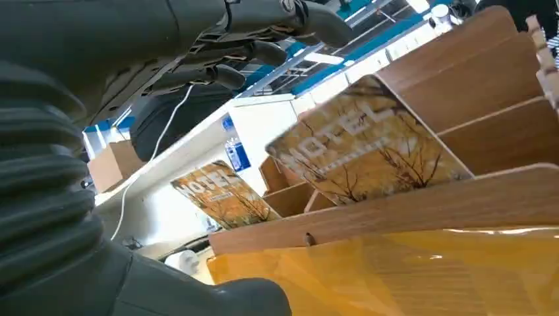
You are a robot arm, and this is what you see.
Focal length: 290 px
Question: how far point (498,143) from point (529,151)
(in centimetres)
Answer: 1 cm

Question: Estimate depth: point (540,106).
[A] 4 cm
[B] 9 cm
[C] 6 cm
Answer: [B] 9 cm

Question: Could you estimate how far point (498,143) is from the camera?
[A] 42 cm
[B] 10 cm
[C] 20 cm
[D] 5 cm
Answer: [B] 10 cm

